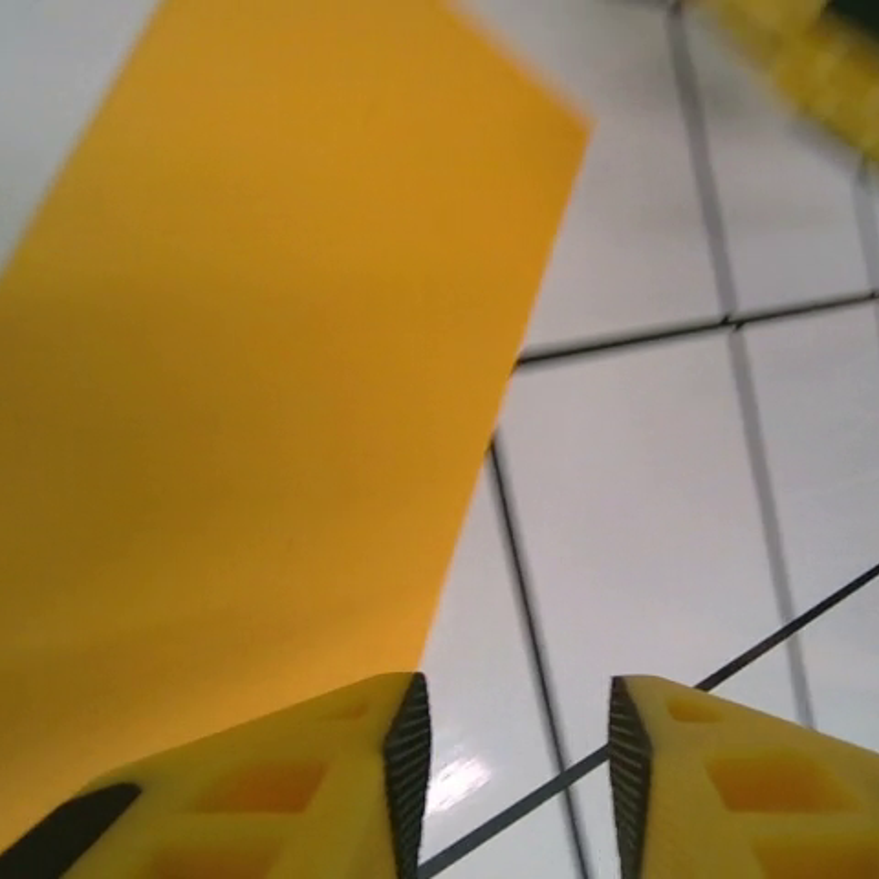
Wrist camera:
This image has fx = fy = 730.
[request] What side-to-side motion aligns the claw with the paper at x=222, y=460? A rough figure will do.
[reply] For the paper at x=222, y=460: 5 centimeters to the left.
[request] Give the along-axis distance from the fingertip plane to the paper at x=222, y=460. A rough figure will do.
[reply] Around 5 centimeters to go.
